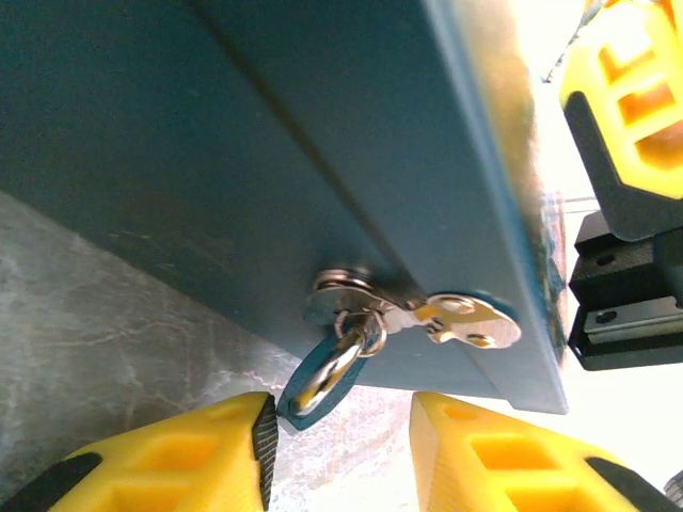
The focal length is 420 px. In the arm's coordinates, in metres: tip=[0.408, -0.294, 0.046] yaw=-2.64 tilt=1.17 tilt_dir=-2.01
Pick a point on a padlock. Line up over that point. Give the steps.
Padlock: at (320, 384)
Going straight down, the gripper lands at: (234, 399)
Gap right in the image ≈ -0.016 m, ignoring height (the point only appears right of the landing spot because of the viewpoint)
Gap up in the image ≈ 0.009 m
Image right, in the arm's axes = (cos(yaw), sin(yaw)) = (cos(-2.64), sin(-2.64)) = (-0.877, -0.481)
Image up, in the arm's axes = (-sin(yaw), cos(yaw)) = (0.481, -0.877)
Move = gap right × image right + gap up × image up = -0.016 × (-0.877, -0.481) + 0.009 × (0.481, -0.877) = (0.018, 0.000) m
Target = tip + move = (0.408, -0.294) + (0.018, 0.000) = (0.426, -0.294) m
Distance to move = √(0.018² + 0.000²) = 0.018 m
Lined up before the move (within 0.02 m)? 0.018 < 0.02, so yes
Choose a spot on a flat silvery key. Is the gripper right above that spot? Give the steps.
Flat silvery key: at (470, 320)
Going straight down, the gripper lands at: (234, 399)
Gap right in the image ≈ -0.013 m, ignoring height (the point only appears right of the landing spot because of the viewpoint)
Gap up in the image ≈ 0.021 m
Image right, in the arm's axes = (cos(yaw), sin(yaw)) = (cos(-2.64), sin(-2.64)) = (-0.877, -0.481)
Image up, in the arm's axes = (-sin(yaw), cos(yaw)) = (0.481, -0.877)
Move = gap right × image right + gap up × image up = -0.013 × (-0.877, -0.481) + 0.021 × (0.481, -0.877) = (0.022, -0.012) m
Target = tip + move = (0.408, -0.294) + (0.022, -0.012) = (0.430, -0.306) m
Distance to move = √(0.022² + (-0.012)²) = 0.025 m
Lined up (within 0.02 m)? 0.025 ≥ 0.02, so no
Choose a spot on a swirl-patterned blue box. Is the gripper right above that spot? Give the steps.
Swirl-patterned blue box: at (213, 139)
Going straight down, the gripper lands at: (234, 399)
Gap right in the image ≈ -0.052 m
Gap up in the image ≈ 0.042 m
Image right, in the arm's axes = (cos(yaw), sin(yaw)) = (cos(-2.64), sin(-2.64)) = (-0.877, -0.481)
Image up, in the arm's axes = (-sin(yaw), cos(yaw)) = (0.481, -0.877)
Move = gap right × image right + gap up × image up = -0.052 × (-0.877, -0.481) + 0.042 × (0.481, -0.877) = (0.066, -0.012) m
Target = tip + move = (0.408, -0.294) + (0.066, -0.012) = (0.474, -0.306) m
Distance to move = √(0.066² + (-0.012)²) = 0.067 m
Lined up (within 0.02 m)? 0.067 ≥ 0.02, so no
